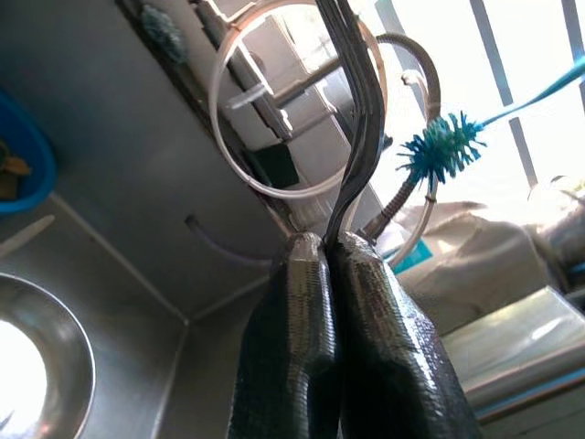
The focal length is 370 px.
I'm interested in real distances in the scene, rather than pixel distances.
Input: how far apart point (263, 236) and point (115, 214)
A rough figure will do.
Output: 8 inches
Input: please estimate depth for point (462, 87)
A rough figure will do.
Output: 21 inches
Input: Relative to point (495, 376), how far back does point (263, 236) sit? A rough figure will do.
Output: 7 inches
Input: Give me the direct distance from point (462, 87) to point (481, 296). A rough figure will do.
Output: 12 inches
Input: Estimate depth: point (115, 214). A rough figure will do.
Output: 19 inches
